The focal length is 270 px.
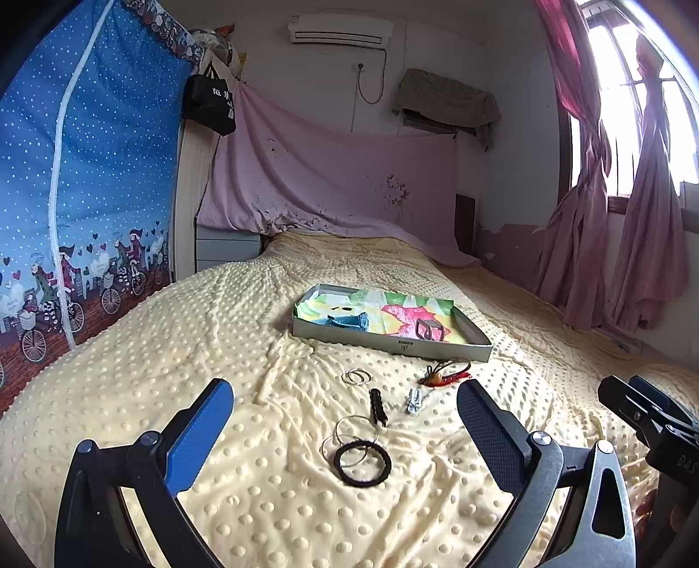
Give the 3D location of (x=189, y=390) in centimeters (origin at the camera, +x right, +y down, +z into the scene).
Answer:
(-17.2, 9.5, 25.2)

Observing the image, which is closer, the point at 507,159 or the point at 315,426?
the point at 315,426

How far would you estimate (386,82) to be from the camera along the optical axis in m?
1.531

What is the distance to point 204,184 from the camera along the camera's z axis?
4.547 ft

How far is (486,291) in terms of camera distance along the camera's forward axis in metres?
1.202

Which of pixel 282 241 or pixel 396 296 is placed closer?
pixel 396 296

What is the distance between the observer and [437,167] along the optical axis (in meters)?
1.742

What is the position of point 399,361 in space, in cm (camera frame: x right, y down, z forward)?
(8.5, 8.7, 40.5)

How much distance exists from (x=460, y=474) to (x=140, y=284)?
116.0 centimetres

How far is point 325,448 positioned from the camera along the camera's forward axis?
0.233 metres

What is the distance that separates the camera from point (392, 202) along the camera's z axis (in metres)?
1.775

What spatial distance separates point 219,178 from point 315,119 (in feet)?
2.721

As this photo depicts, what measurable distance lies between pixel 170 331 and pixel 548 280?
4.549 feet

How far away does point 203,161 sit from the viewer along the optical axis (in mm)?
1315

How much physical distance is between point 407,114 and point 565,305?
5.515 ft

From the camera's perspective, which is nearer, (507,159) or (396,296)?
(396,296)

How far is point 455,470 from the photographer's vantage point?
0.660 ft
